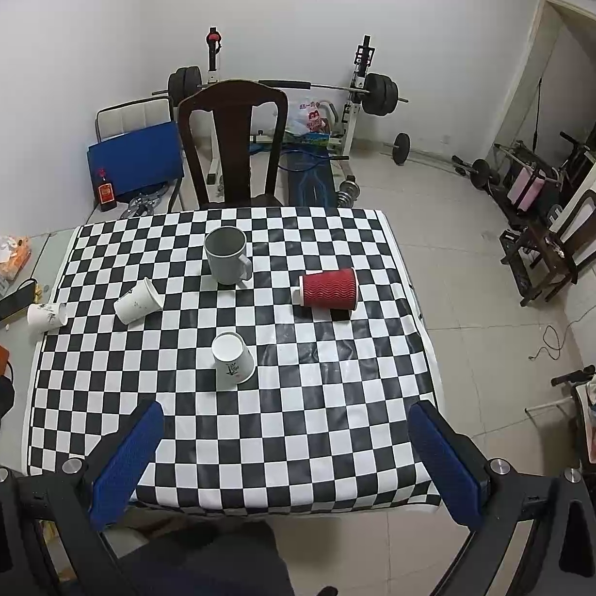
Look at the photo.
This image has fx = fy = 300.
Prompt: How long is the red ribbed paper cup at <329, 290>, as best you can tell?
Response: approx. 4.1 inches

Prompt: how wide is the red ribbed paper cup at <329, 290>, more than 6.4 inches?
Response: no

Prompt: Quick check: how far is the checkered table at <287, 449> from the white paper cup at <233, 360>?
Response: approx. 6.9 inches

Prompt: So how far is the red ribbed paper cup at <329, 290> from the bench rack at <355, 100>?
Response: approx. 71.9 inches

